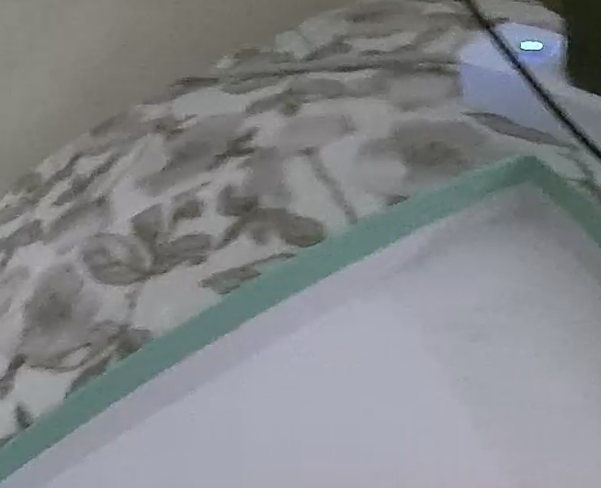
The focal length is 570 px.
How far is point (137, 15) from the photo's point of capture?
16.88 inches

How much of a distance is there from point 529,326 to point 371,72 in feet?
0.675

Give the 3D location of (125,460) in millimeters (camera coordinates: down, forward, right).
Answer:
(78, 200, -70)

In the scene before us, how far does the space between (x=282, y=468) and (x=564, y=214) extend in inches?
5.17

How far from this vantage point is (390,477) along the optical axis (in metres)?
0.158

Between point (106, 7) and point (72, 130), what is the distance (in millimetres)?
110

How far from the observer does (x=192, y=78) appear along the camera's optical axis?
419mm

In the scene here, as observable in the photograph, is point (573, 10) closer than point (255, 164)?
Yes

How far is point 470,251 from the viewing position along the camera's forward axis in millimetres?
204

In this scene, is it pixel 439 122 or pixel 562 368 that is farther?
pixel 439 122

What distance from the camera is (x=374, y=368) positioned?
0.186 meters

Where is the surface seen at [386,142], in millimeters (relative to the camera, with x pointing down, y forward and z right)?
(-50, 273, 39)

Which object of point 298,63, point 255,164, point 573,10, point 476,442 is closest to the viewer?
point 476,442

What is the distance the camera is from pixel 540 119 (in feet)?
0.788

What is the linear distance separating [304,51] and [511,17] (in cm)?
13.7

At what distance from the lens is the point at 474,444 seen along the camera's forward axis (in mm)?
155

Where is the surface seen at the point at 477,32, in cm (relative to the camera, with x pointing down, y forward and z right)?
(-14.0, 33.0, 10.1)

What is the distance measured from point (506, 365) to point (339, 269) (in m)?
0.068

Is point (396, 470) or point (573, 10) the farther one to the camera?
point (573, 10)

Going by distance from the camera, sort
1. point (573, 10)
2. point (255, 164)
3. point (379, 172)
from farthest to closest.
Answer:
1. point (255, 164)
2. point (379, 172)
3. point (573, 10)

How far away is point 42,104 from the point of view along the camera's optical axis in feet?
1.463

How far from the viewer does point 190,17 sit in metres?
0.439

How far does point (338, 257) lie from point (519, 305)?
0.065 meters
